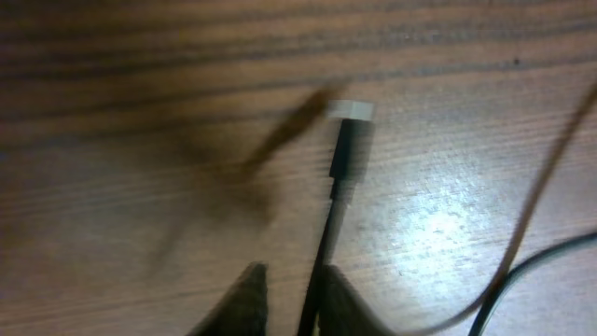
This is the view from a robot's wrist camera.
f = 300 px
### How much distance separates the camera from the surface at x=74, y=73?
A. 17 centimetres
B. 9 centimetres
C. 31 centimetres
B. 9 centimetres

### Let me know whether the surface at x=526, y=178 is farther from the camera than 6.3 centimetres.
A. Yes
B. No
A. Yes

### what is distance of the surface at x=365, y=152 to the camera
A. 11 centimetres
B. 42 centimetres
C. 22 centimetres
A. 11 centimetres

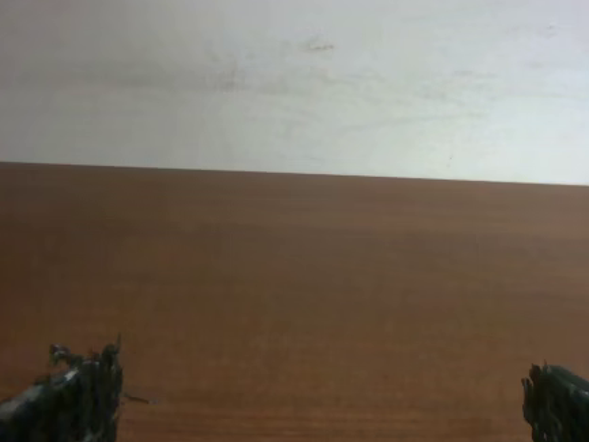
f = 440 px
### How much distance separates the camera from the surface at x=509, y=17?
A. 94 centimetres
B. 50 centimetres
B. 50 centimetres

### Let me know whether the surface at x=97, y=173 is farther from the camera than 30 centimetres.
A. Yes
B. No
A. Yes

### what is distance of the surface at x=166, y=227 to the camera
A. 6 centimetres
B. 51 centimetres
C. 25 centimetres
D. 12 centimetres
B. 51 centimetres

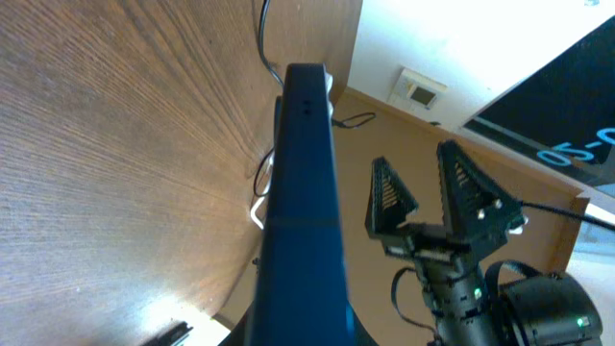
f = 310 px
### How much distance separates the camera from the surface at x=367, y=135?
A. 103 centimetres
B. 64 centimetres
C. 24 centimetres
D. 39 centimetres
A. 103 centimetres

### Let me know whether the surface at x=378, y=275 is farther from the camera than 220 centimetres.
A. No
B. Yes
A. No

### what is distance of the surface at x=578, y=170 to the camera
A. 18 centimetres
B. 31 centimetres
C. 54 centimetres
D. 92 centimetres
D. 92 centimetres

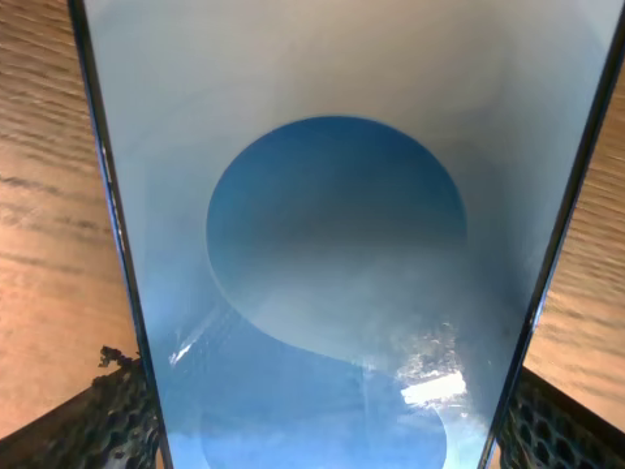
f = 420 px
### How much distance separates the camera from the surface at x=468, y=50?
A. 18 centimetres
B. 7 centimetres
C. 11 centimetres
B. 7 centimetres

### Let me know whether the surface at x=59, y=374 is farther from the camera than 6 centimetres.
A. Yes
B. No
A. Yes

### what is distance of the surface at x=444, y=360 to the camera
A. 8 centimetres
B. 3 centimetres
C. 5 centimetres
A. 8 centimetres

